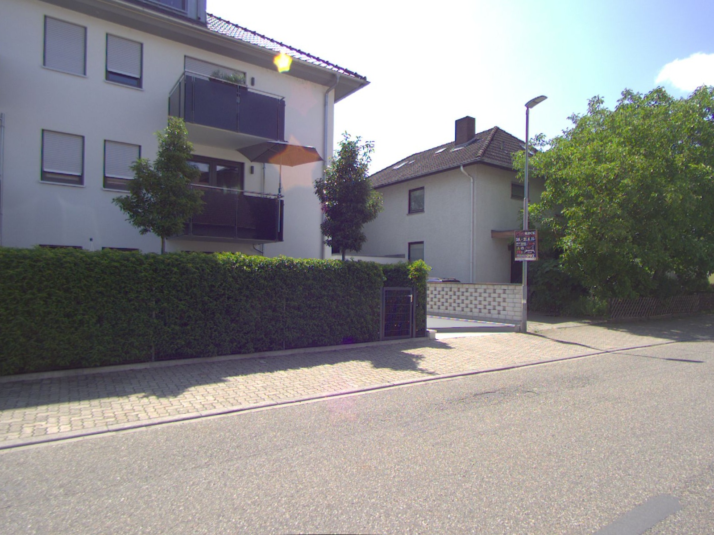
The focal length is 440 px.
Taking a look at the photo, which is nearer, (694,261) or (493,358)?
(493,358)

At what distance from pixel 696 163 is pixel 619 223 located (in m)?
4.13

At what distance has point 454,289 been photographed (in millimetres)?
15352

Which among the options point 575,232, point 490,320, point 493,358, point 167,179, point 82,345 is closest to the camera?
point 82,345

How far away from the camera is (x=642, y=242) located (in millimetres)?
16643

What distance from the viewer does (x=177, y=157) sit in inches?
336

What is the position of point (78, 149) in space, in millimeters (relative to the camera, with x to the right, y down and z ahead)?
(-7236, -2954, 11064)

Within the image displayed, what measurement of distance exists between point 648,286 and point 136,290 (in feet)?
63.5

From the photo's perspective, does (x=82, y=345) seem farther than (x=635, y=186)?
No

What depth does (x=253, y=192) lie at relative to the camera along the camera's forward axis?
13873mm

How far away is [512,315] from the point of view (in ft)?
44.5

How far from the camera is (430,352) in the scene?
30.1ft

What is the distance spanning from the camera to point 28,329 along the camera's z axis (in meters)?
6.35

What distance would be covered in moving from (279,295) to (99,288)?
128 inches

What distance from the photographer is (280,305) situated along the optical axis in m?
8.89

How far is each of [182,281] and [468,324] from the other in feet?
31.9

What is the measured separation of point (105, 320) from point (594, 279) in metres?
16.2

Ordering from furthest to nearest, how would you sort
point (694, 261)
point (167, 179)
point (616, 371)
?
1. point (694, 261)
2. point (167, 179)
3. point (616, 371)

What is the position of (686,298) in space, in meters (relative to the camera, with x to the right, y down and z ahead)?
(15.07, 1.35, 21.01)

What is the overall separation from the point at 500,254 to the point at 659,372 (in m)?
14.2

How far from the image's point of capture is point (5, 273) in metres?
6.17

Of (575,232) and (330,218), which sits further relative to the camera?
(575,232)

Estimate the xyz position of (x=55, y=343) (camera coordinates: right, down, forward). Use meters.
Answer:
(-4.65, 1.12, 6.53)
